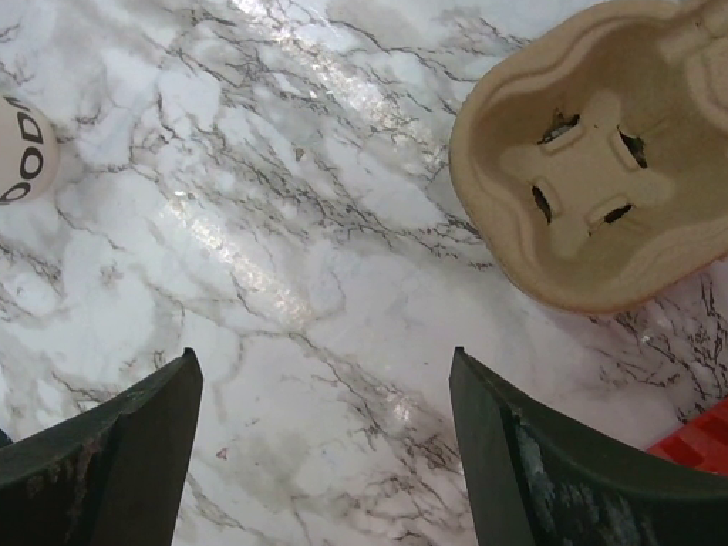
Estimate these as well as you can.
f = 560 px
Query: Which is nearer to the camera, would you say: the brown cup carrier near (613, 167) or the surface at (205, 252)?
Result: The brown cup carrier near (613, 167).
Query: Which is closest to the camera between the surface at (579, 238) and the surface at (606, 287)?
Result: The surface at (606, 287).
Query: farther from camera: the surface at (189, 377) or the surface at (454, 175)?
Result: The surface at (454, 175).
